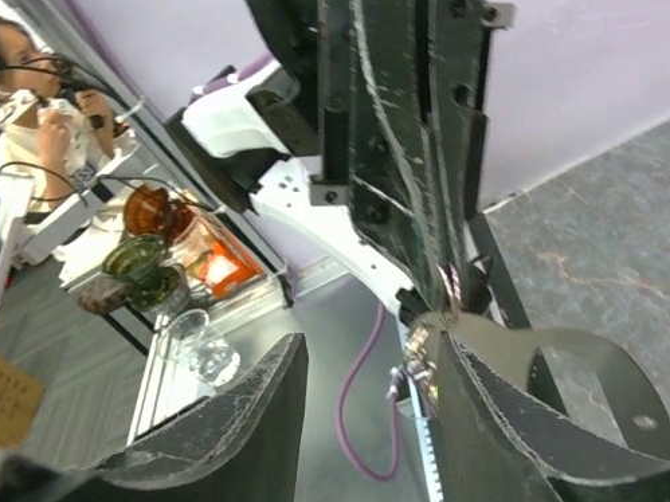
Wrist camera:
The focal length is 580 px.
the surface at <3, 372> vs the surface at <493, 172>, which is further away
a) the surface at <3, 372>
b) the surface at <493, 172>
a
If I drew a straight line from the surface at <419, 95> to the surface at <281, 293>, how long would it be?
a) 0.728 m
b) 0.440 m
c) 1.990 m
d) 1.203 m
a
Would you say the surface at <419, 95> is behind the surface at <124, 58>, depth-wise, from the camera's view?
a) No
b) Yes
a
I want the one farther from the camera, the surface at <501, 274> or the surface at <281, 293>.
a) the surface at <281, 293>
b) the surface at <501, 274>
a
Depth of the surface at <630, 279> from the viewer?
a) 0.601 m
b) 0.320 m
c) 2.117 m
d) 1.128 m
a
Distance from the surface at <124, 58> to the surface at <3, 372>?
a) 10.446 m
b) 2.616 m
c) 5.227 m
b
